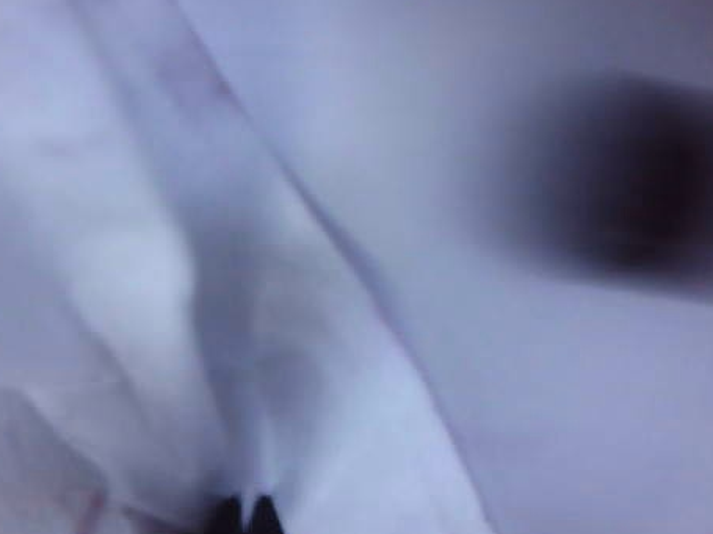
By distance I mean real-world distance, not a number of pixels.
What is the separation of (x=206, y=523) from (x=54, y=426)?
2.8cm

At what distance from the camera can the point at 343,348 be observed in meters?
0.112

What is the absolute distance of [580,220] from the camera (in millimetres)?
108

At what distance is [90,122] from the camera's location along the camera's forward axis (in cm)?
10.5

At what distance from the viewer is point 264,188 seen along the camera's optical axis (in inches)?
4.19

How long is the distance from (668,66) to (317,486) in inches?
3.24

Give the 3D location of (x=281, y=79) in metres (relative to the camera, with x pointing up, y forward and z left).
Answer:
(0.025, 0.094, 0.010)

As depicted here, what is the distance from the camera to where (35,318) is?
0.110 metres

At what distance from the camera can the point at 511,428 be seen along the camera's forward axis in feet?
0.367

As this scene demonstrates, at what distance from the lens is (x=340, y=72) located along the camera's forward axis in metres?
0.096

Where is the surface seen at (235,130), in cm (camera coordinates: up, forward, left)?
(2.0, 10.4, 1.8)

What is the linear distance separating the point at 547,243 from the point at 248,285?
0.149 feet

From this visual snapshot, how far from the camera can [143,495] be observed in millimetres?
112

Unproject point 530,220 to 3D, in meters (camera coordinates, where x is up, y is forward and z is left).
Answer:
(0.007, 0.106, -0.025)

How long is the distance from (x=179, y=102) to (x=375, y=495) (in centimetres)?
6.8

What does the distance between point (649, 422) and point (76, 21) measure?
107 millimetres

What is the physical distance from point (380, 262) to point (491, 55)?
0.033 metres

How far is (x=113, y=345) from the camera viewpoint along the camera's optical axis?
110 millimetres
